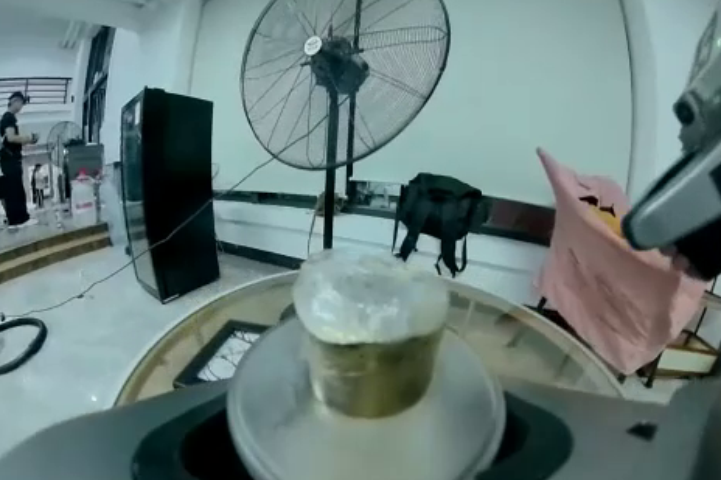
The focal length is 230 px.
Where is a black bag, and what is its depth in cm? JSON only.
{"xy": [438, 213], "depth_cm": 119.1}
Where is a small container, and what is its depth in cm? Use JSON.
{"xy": [369, 375], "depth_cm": 6.6}
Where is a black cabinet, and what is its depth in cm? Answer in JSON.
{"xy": [177, 210], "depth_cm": 105.6}
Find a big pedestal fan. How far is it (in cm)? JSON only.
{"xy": [348, 55], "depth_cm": 66.0}
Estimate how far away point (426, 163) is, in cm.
136.7
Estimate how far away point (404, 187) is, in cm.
146.8
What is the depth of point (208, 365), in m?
0.21
